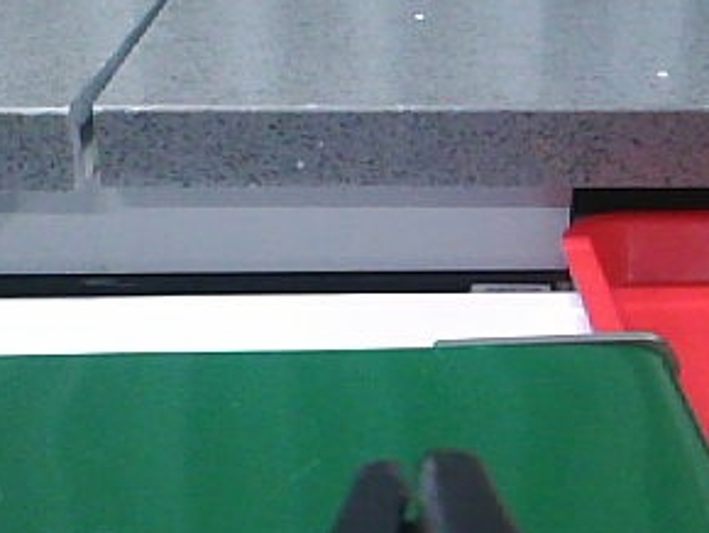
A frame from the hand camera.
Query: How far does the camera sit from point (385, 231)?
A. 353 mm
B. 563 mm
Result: B
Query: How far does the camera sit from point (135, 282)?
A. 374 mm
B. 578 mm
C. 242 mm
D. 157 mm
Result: B
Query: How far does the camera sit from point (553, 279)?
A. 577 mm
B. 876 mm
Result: A
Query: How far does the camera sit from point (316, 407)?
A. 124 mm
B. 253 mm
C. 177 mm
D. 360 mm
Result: D
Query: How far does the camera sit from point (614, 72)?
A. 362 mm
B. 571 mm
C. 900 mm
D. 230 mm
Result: B
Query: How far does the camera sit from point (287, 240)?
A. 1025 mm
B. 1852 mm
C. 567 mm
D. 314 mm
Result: C
